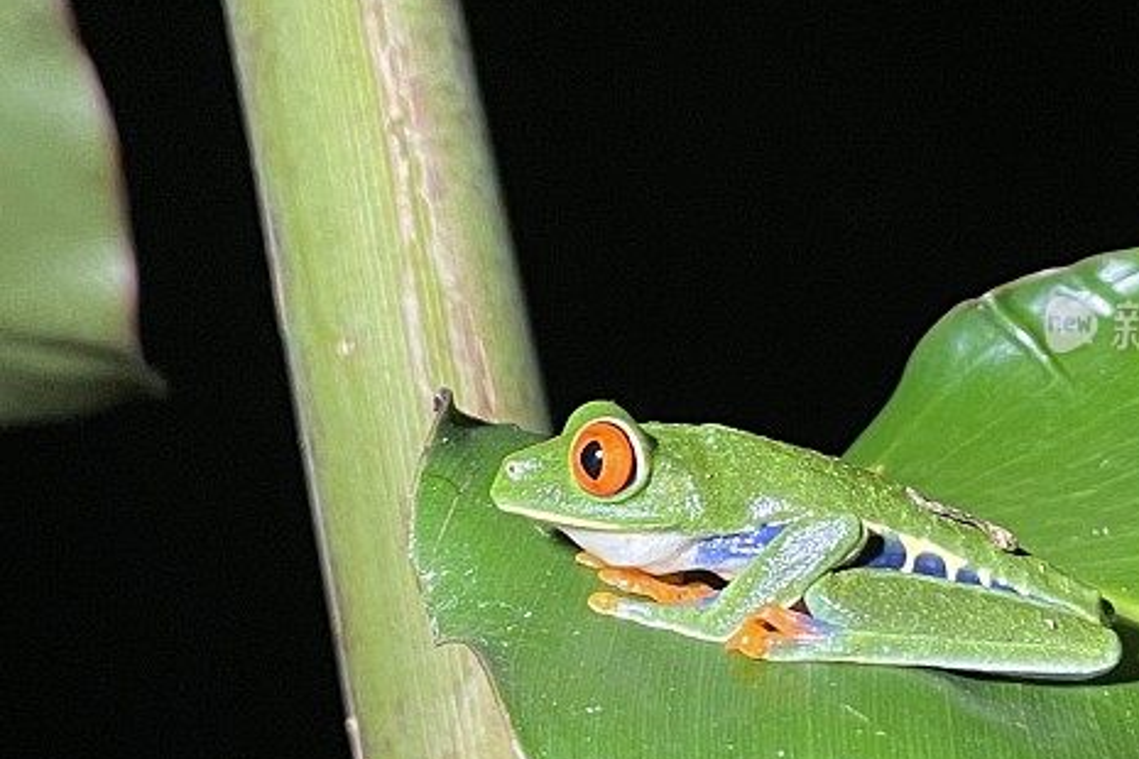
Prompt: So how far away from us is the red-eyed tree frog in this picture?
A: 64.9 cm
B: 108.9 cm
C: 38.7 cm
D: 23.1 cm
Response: D: 23.1 cm

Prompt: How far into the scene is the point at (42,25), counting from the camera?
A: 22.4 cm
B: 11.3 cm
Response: A: 22.4 cm

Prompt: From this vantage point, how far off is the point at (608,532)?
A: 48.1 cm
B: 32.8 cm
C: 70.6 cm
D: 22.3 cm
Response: D: 22.3 cm

